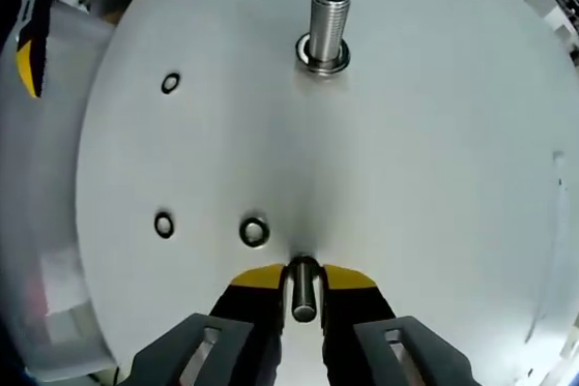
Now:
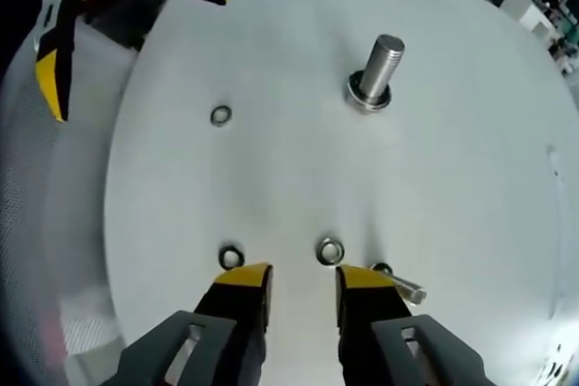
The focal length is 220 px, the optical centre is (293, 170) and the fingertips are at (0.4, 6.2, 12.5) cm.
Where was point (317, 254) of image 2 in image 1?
[241, 232]
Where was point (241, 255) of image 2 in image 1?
[172, 222]
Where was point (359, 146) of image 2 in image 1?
[303, 116]
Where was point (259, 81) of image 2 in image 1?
[211, 48]
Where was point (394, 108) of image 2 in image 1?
[352, 75]
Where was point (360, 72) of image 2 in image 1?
[309, 34]
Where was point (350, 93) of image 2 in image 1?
[301, 58]
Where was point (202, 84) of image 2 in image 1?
[161, 54]
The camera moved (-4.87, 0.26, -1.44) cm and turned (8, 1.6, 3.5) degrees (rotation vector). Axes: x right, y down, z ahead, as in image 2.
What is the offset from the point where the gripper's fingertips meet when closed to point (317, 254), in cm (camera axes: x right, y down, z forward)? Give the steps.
Same point in image 1: (241, 232)
Lens distortion: small
Corrected for the turn = (241, 232) rotated by (-8, -1.6, -3.5) degrees = (237, 271)
Disparity in x = 237 − 317 = -80 px
Pixels from centre = 237 − 293 = -56 px
Depth = (focal length × move right − pixels from centre × move ahead) / disparity = (220 × (-4.87) − (-56) × (-1.44)) / (-80) = (-1071.4 − 80.64) / (-80) = -1152.04 / (-80) = 14.4 cm
Right of the camera ≈ 1.7 cm
Down from the camera ≈ 5.8 cm
Offset = (right, down, depth) − fingertips = (1.7, 5.8, 14.4) − (0.4, 6.2, 12.5) = (1.3, -0.4, 1.9) cm
If I closed now, would that point be between the fingertips? no
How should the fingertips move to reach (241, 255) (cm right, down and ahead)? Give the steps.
Same point in image 1: (172, 222)
Lens distortion: too large to triangulate
Depth ≈ 14.0 cm
Right of the camera ≈ -3.5 cm
Down from the camera ≈ 5.8 cm
Offset = (right, down, depth) − fingertips = (-3.5, 5.8, 14.0) − (0.4, 6.2, 12.5) = (-3.9, -0.4, 1.5) cm
If I closed now, would that point be between the fingertips? maybe
